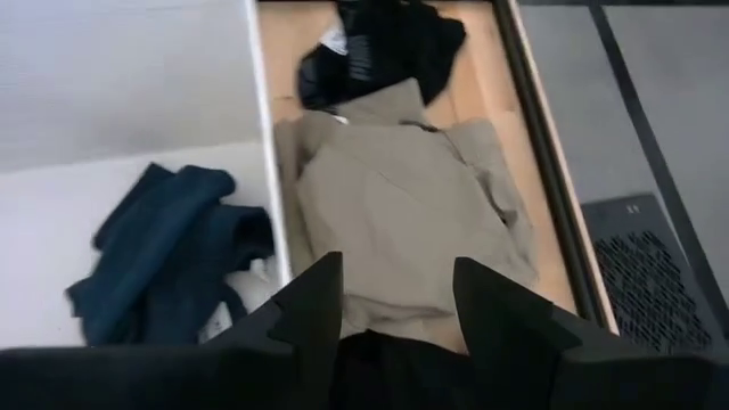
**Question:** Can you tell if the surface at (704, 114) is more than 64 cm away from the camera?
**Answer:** Yes.

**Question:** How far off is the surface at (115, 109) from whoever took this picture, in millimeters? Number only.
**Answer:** 370

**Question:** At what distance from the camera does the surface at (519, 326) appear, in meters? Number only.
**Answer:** 0.070

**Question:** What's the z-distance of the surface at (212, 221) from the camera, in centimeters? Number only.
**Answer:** 34.6

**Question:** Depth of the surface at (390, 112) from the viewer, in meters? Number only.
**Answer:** 0.467

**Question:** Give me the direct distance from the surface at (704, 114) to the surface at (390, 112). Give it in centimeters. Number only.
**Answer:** 174.1

